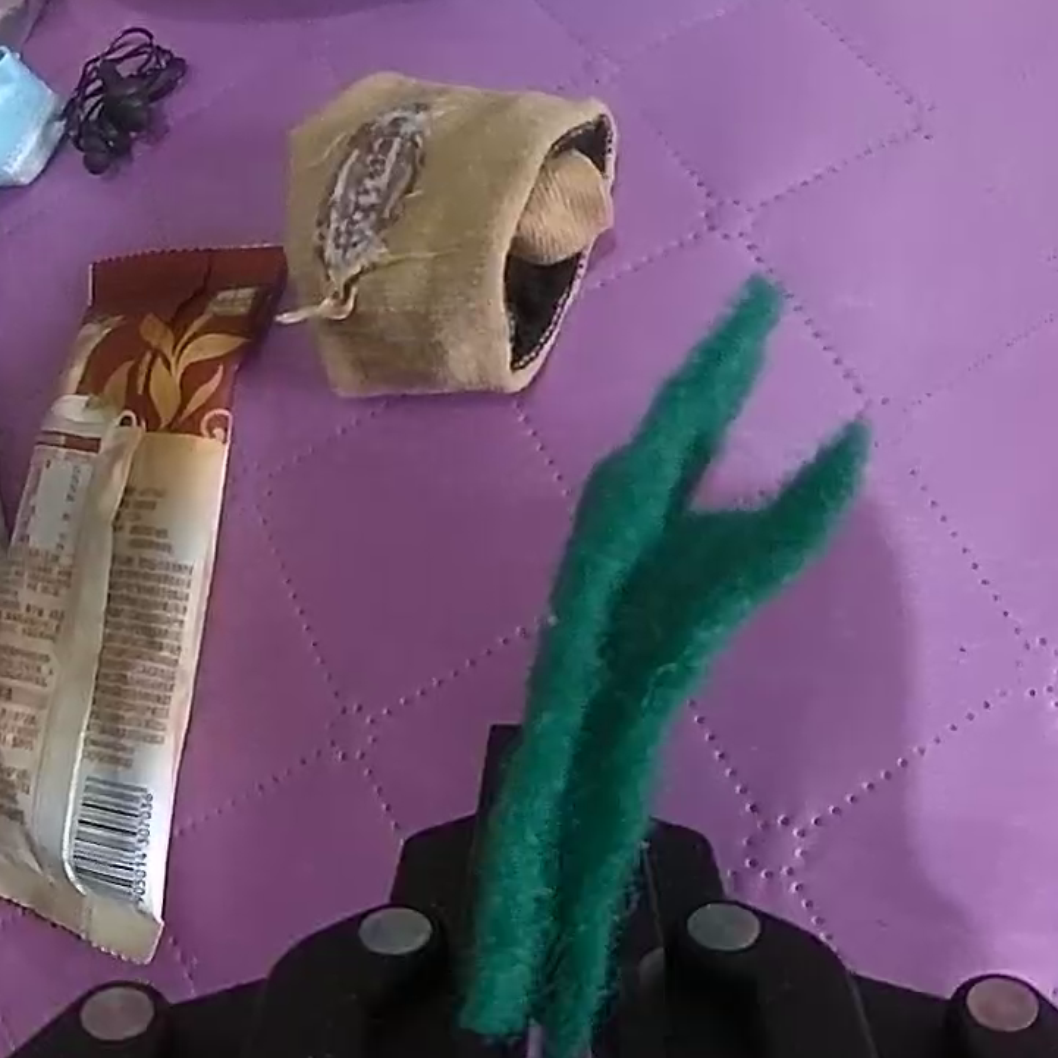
Using pixel coordinates with the origin at the top-left corner, does the tan cloth pouch at 442,213 have a larger x value than the snack packet at 116,524? Format: JSON
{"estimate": "yes"}
If the aim is to nudge the snack packet at 116,524 so it ends up further from the tan cloth pouch at 442,213, should the gripper contact the snack packet at 116,524 on its left or right side from the camera's perspective? Format: JSON
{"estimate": "right"}
